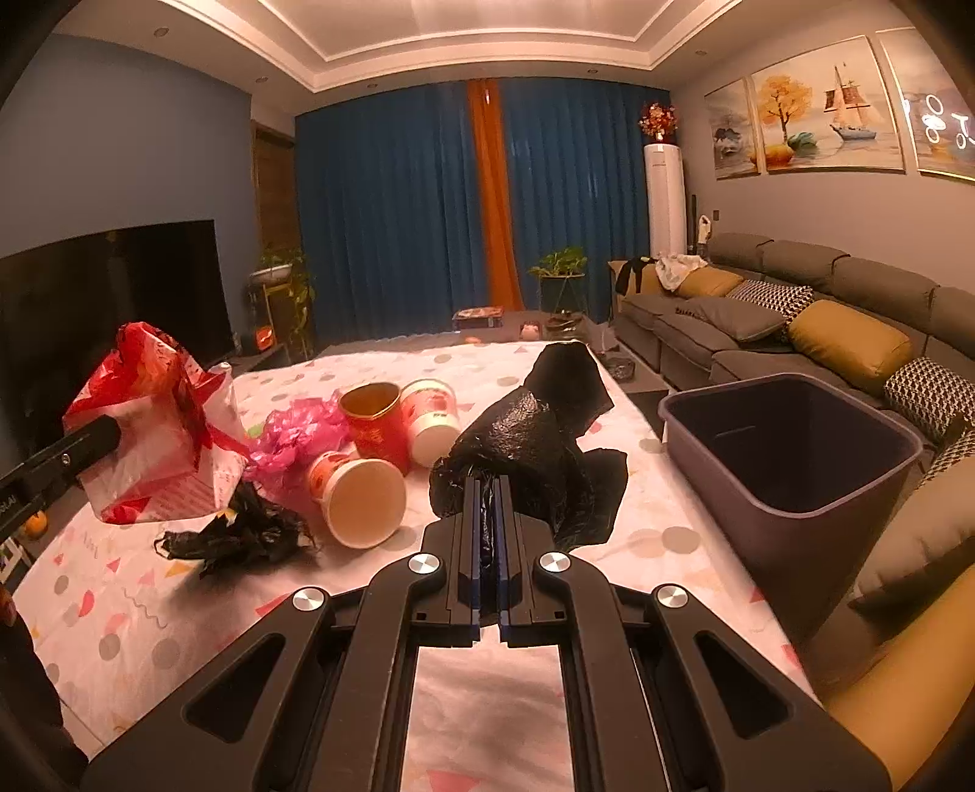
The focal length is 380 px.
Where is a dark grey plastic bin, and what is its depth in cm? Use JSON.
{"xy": [800, 471], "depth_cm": 32.7}
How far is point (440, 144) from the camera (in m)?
2.730
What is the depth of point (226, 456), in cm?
16.0
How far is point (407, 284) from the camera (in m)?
3.212
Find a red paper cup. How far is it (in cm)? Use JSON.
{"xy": [370, 432], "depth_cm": 31.8}
